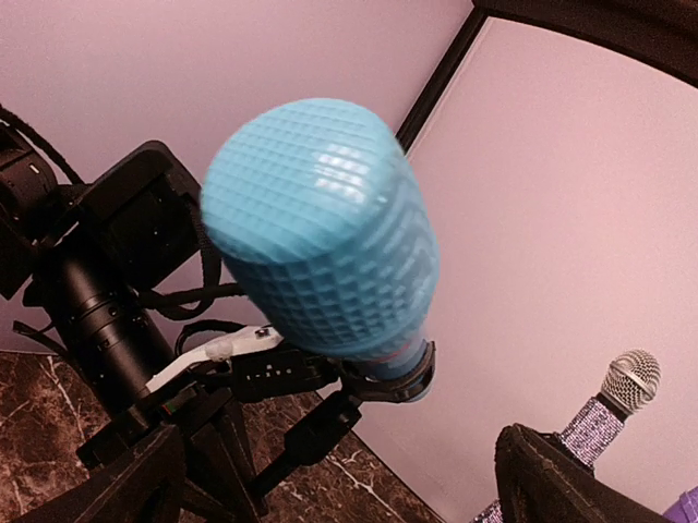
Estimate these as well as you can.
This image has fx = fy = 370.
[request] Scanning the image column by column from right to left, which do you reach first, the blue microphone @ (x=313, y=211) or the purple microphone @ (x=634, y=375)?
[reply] The purple microphone.
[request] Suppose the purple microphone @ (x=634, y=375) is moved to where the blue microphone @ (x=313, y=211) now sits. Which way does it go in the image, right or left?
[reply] Left.
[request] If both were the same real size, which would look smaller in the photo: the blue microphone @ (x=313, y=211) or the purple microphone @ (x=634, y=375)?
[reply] The purple microphone.
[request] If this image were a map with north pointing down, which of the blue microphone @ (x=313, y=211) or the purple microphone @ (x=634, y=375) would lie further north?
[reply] The purple microphone.
